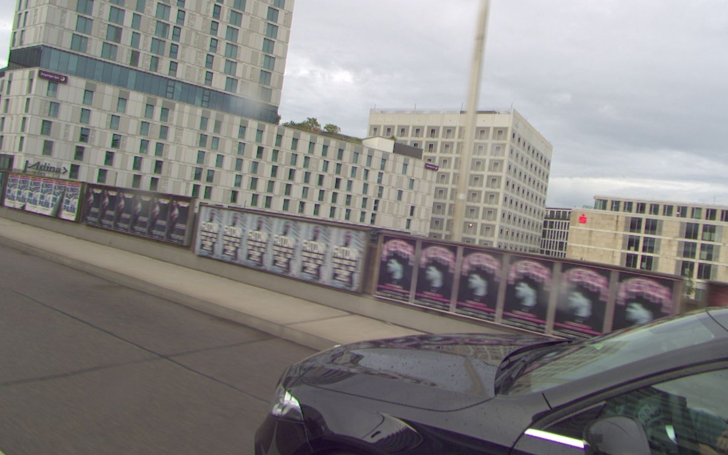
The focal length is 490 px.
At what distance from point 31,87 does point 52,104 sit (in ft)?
12.6

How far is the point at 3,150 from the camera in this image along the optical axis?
3248 inches

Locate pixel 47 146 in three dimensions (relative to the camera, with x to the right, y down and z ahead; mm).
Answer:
(-48364, -11983, 79095)

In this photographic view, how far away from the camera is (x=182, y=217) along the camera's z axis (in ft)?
31.1

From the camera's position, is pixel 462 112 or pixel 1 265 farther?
pixel 1 265

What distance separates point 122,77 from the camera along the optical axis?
82655mm

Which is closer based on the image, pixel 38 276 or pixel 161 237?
pixel 38 276

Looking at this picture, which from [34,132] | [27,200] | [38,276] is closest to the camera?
[38,276]

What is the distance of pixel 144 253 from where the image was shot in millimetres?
10125

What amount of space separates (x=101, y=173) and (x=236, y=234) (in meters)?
84.5

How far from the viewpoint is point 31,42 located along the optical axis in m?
80.1

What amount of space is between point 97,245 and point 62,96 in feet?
268

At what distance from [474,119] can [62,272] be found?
690cm

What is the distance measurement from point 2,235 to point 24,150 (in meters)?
82.1

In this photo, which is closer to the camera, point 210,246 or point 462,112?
point 462,112

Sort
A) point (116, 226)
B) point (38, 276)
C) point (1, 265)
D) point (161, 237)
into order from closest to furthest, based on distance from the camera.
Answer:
point (38, 276) < point (1, 265) < point (161, 237) < point (116, 226)

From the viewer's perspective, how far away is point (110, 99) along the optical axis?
82.1 meters

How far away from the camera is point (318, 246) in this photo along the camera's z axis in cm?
756

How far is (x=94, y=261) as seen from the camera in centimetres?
895

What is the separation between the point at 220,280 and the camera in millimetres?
8406

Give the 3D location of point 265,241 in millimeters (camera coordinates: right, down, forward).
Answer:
(-1614, 229, 8230)

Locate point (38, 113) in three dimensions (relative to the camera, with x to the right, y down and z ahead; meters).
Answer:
(-48.85, -16.61, 77.59)

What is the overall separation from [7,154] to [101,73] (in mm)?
18948
